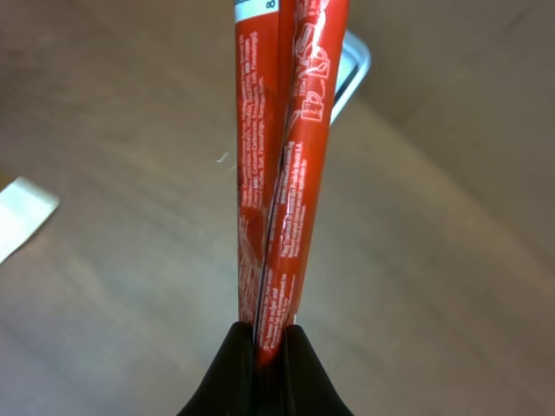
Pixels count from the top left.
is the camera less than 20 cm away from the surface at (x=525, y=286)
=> no
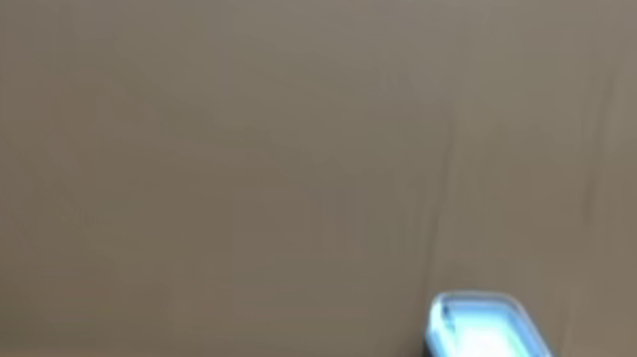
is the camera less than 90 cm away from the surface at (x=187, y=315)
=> yes
